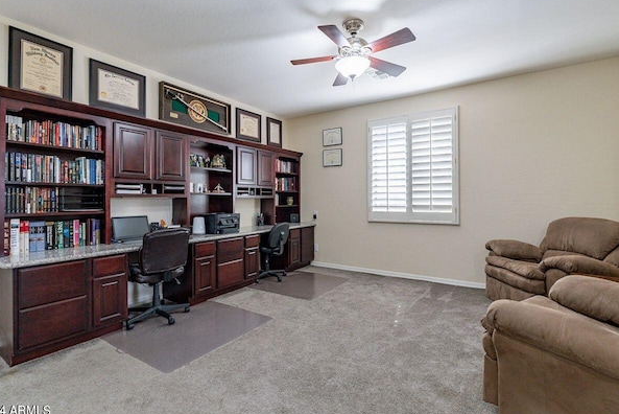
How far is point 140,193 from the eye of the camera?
10.8 feet

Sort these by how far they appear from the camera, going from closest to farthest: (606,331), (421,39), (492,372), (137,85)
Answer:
(606,331) → (492,372) → (421,39) → (137,85)

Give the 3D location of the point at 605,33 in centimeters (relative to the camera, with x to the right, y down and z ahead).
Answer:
(282, -165, 288)

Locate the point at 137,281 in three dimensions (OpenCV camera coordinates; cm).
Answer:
(-169, 73, 297)

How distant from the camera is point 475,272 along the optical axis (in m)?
4.18

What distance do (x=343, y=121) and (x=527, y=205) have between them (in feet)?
9.81

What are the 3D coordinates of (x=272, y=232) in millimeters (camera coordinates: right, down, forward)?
(-533, 374, 4414)

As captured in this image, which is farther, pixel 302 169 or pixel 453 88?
pixel 302 169

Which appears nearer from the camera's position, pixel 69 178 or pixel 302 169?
pixel 69 178

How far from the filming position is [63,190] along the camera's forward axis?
114 inches

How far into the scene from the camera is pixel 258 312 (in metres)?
3.33

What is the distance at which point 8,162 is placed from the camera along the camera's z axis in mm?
2531

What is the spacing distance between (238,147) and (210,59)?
1.35m

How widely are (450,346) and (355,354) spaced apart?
0.82m

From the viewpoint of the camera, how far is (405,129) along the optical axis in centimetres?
462

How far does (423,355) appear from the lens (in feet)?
7.85

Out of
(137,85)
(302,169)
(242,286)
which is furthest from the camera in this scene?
(302,169)

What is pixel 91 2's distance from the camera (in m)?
2.41

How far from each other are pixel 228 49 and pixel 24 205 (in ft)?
7.74

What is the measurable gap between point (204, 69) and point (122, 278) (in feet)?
8.24

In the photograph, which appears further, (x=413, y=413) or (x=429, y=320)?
(x=429, y=320)

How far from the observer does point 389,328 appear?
2.89 meters

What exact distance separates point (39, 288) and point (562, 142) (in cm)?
548
